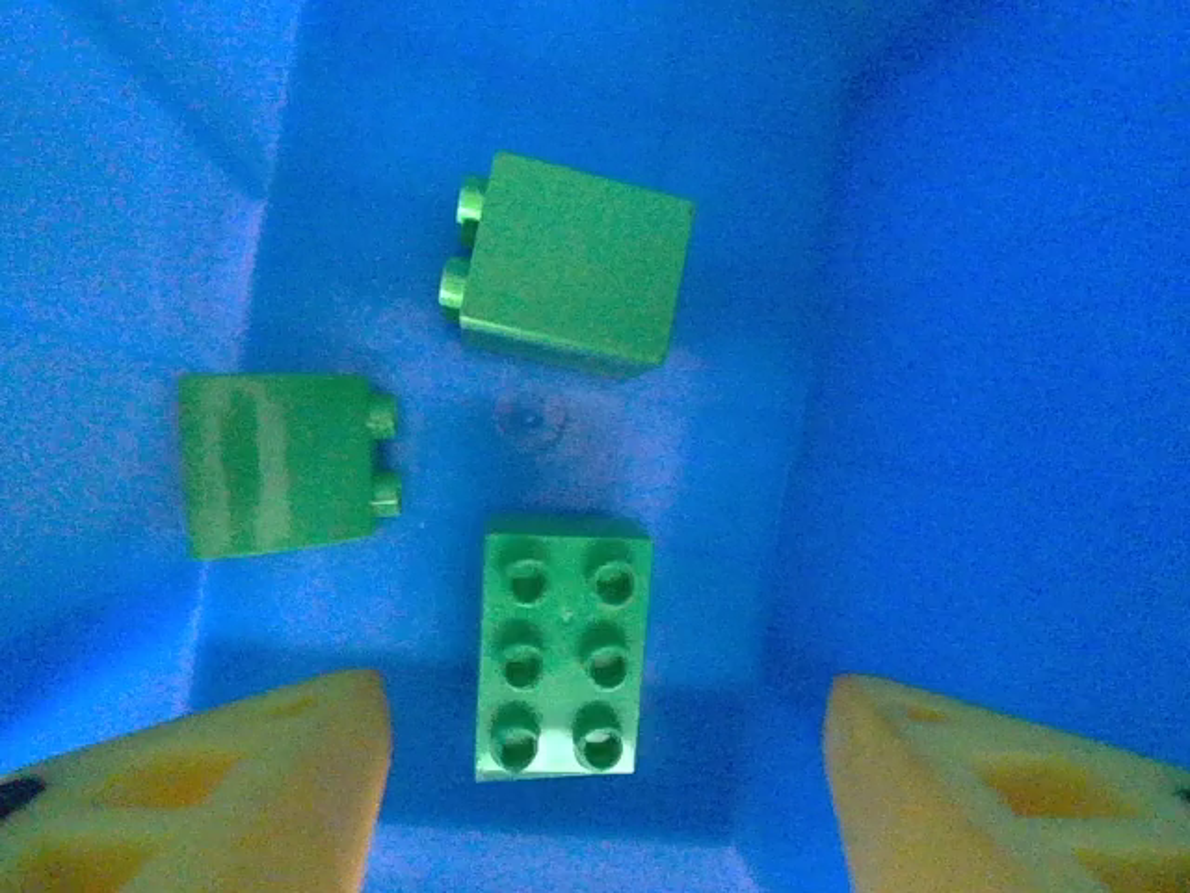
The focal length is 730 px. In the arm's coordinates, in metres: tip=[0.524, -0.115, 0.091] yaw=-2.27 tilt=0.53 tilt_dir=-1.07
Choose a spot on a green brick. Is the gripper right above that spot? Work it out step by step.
Green brick: pixel (564, 577)
Going straight down, the gripper lands at: (557, 633)
Offset right in the image ≈ 0.002 m
Offset up in the image ≈ 0.011 m
Image right, in the arm's axes = (cos(yaw), sin(yaw)) = (cos(-2.27), sin(-2.27)) = (-0.644, -0.765)
Image up, in the arm's axes = (-sin(yaw), cos(yaw)) = (0.765, -0.644)
Move = offset right · image right + offset up · image up = 0.002 · (-0.644, -0.765) + 0.011 · (0.765, -0.644) = (0.007, -0.009) m
Goal = tip + move = (0.524, -0.115) + (0.007, -0.009) = (0.531, -0.124) m
Distance to move = √(0.007² + (-0.009)²) = 0.011 m
Lined up (within 0.02 m)? 0.011 < 0.02, so yes
